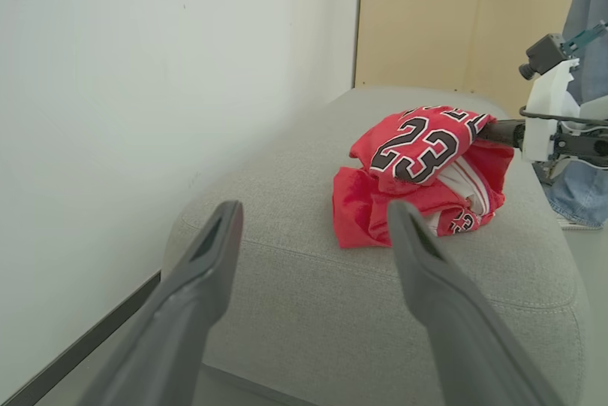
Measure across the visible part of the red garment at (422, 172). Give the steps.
Actual size ≈ 22.2 cm
Opposite edges: (333, 189), (511, 157)
Size in the image = sqrt((511 - 333)^2 + (189 - 157)^2) = 181 px
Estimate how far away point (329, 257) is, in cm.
44.7
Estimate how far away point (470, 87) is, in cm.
196.8
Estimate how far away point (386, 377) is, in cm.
43.6
